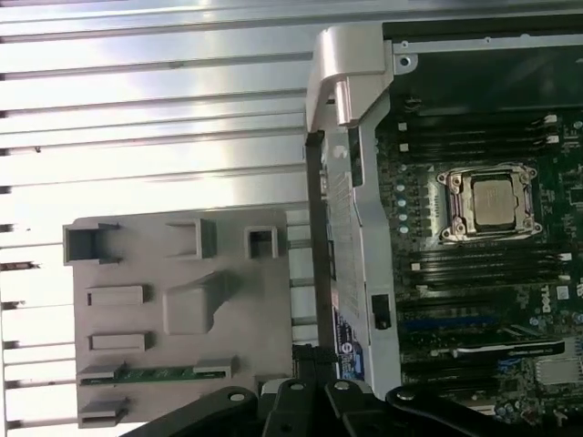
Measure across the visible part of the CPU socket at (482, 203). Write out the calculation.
True size ~ 8.4 cm
Endpoints: (449, 206), (531, 199)
Apparent size = sqrt((531 - 449)**2 + (206 - 199)**2) = 82 px
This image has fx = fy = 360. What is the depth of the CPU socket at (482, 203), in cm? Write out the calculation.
Depth = focal length * true size / apparent size = 360 * 8.4 / 82 = 36.9 cm
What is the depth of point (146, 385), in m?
0.356
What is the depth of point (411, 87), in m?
0.289
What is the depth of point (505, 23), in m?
0.212
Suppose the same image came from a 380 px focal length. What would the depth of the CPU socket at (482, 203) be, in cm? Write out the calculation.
Depth = focal length * true size / apparent size = 380 * 8.4 / 82 = 38.9 cm
